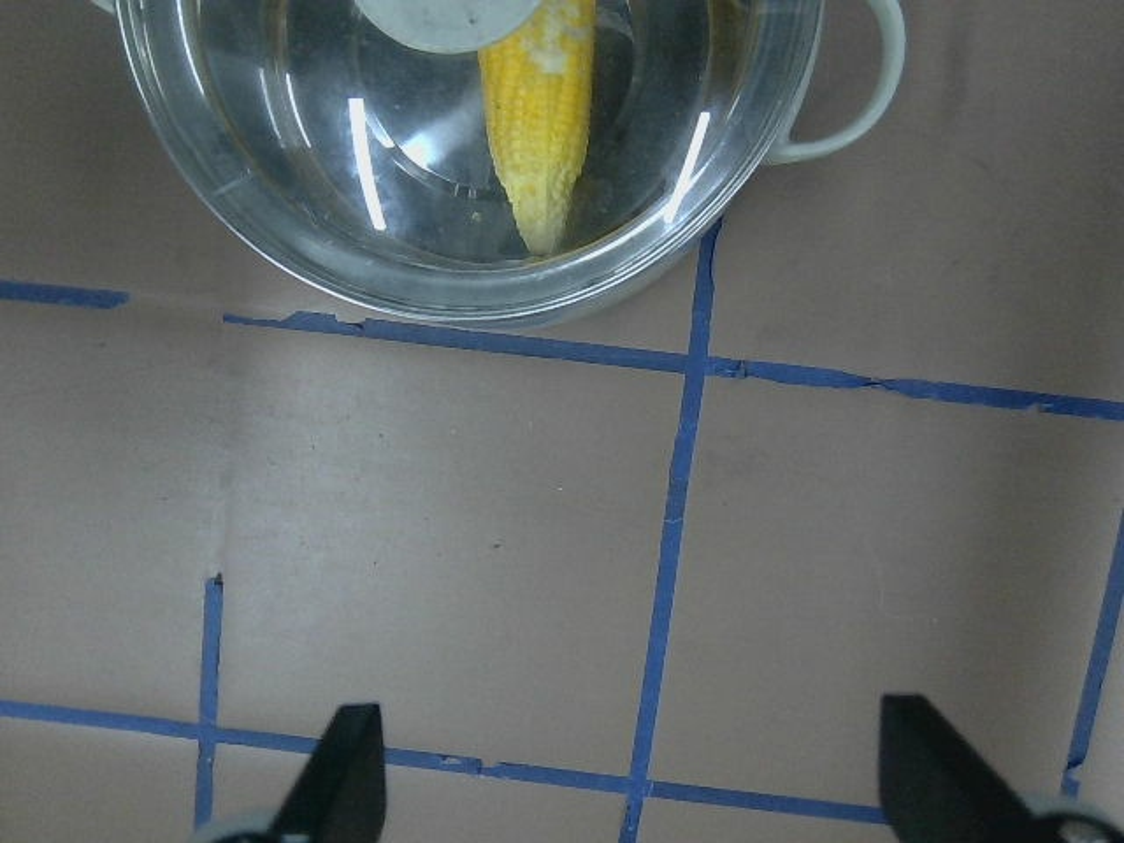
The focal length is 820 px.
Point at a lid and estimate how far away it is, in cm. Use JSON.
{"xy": [517, 176], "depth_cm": 33.2}
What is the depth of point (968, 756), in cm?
12.1
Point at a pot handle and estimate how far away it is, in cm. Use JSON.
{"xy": [785, 150], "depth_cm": 29.3}
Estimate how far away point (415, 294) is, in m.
0.29
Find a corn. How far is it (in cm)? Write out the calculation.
Position in the image: (536, 74)
Opposite edges: (487, 123), (587, 128)
Size in pixels = √((587 − 487)² + (128 − 123)²) = 100 px
Actual size ≈ 4.1 cm
Distance = focal length × actual size ÷ size in pixels = 820 × 4.1 ÷ 100 = 33.6 cm
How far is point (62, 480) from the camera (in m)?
0.44
